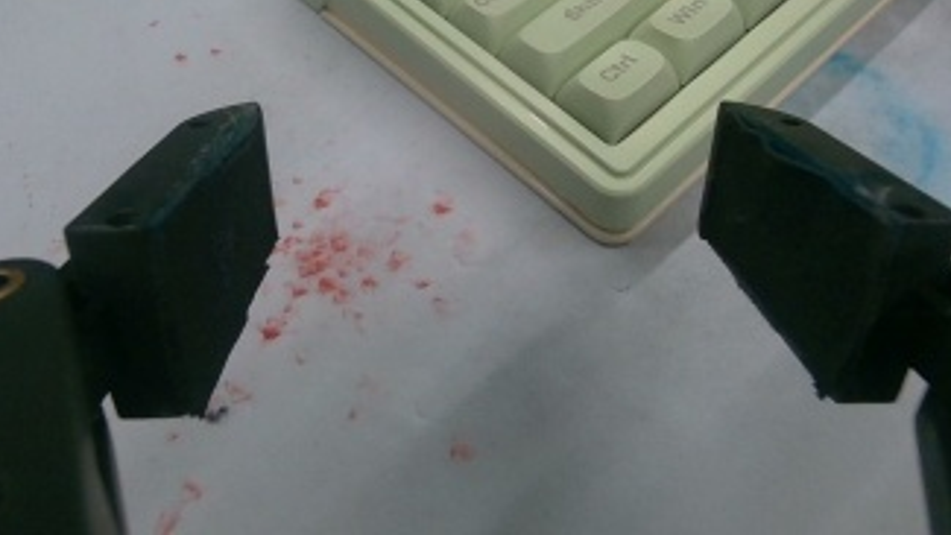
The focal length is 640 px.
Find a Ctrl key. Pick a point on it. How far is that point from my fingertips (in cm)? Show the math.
Where the fingertips would meet: at (485, 157), depth ≈ 10.8 cm
Ctrl key: at (627, 83), depth ≈ 13.6 cm
Forward = object depth − fingertip depth = 13.6 − 10.8 = 2.8 cm
Right of the fingertips ≈ 3.2 cm
Down from the fingertips ≈ -1.7 cm
Distance = √(forward² + right² + down²) = √(2.8² + 3.2² + (-1.7)²) = 4.6 cm
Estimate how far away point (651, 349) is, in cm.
13.3
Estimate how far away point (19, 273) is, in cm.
7.3
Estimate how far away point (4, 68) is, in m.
0.218
